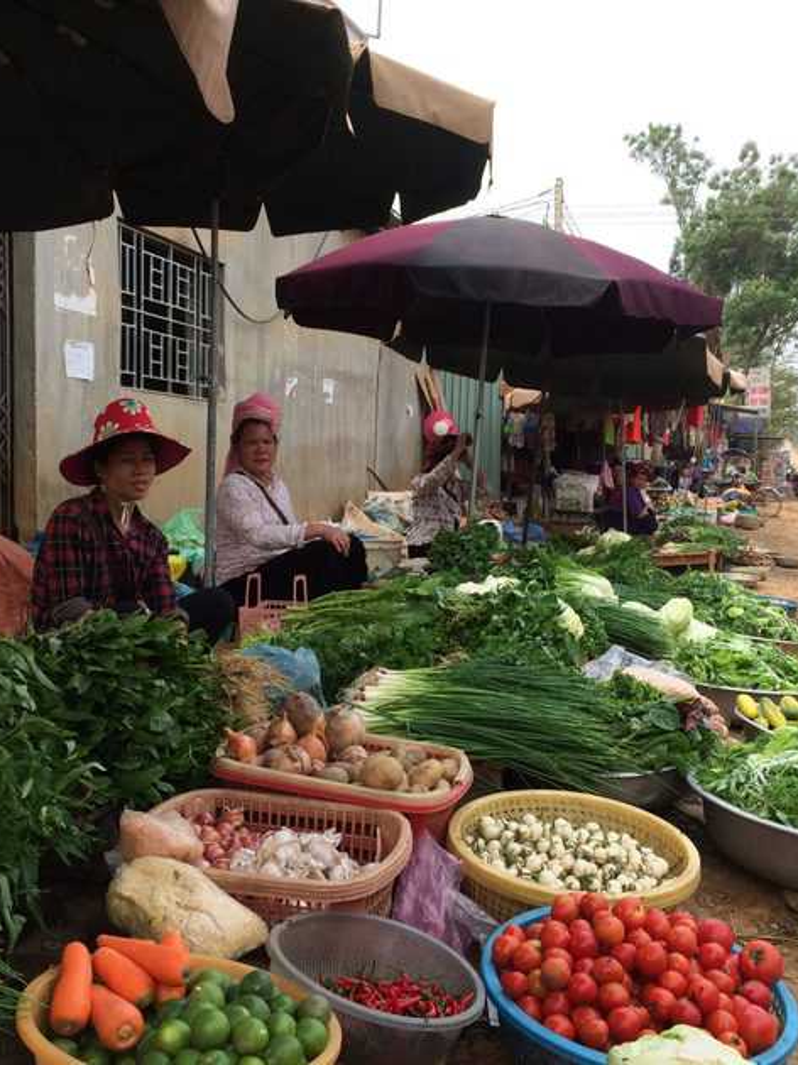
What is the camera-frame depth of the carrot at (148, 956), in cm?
183.2
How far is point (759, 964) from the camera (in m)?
2.160
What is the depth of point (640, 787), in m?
3.393
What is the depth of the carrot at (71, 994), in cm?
169.0
